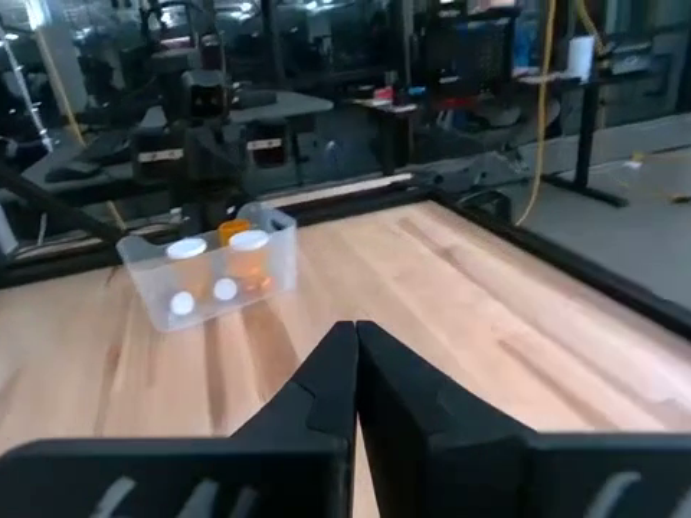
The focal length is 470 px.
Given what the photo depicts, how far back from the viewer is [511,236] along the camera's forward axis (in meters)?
0.638

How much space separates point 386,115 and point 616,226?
57.59 inches

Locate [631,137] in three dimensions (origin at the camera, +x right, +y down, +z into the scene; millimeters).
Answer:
(2666, -1139, 4501)

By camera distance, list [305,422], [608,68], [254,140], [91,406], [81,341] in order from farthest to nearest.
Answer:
1. [608,68]
2. [254,140]
3. [81,341]
4. [91,406]
5. [305,422]

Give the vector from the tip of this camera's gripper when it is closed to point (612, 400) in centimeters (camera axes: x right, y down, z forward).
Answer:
(19.9, 9.0, 25.6)

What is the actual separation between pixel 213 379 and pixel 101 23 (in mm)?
3348

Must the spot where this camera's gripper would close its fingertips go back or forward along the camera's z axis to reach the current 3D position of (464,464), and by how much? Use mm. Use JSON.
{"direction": "back", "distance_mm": 62}

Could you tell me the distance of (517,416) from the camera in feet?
1.177

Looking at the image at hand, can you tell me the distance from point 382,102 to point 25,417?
249.6cm

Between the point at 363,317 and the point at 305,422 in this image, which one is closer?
the point at 305,422

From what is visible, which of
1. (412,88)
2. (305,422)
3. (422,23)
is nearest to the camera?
(305,422)

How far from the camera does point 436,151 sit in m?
3.825

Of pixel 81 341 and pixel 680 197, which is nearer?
pixel 81 341

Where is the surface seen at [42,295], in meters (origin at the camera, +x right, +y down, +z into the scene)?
(-0.423, 0.051, 0.621)

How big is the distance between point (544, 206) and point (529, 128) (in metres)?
0.724

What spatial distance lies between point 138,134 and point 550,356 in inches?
18.49

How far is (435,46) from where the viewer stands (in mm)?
2282

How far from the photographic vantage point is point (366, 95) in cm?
284.4

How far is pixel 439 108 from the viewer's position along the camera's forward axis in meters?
2.502

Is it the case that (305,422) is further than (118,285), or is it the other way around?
(118,285)

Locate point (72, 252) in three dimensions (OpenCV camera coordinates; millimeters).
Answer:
(-428, -10, 702)

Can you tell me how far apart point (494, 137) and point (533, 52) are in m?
0.917

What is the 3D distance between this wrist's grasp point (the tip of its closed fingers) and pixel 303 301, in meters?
0.441

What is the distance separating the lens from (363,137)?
363.7cm

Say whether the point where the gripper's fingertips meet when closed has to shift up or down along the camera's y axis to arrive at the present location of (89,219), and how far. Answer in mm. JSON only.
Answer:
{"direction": "up", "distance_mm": 77}

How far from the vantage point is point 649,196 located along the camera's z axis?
313.6cm

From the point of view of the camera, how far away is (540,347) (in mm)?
432
